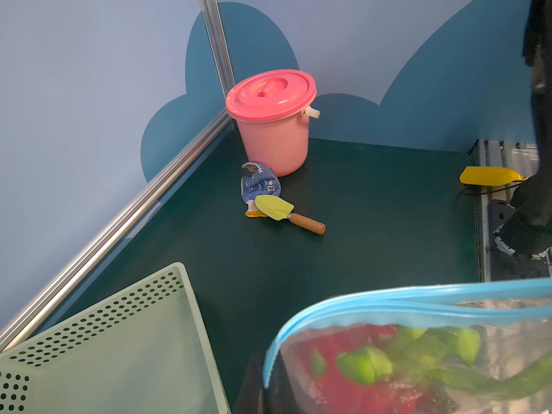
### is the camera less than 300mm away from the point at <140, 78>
no

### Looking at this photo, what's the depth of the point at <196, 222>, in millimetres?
562mm

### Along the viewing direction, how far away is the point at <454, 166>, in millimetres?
593mm

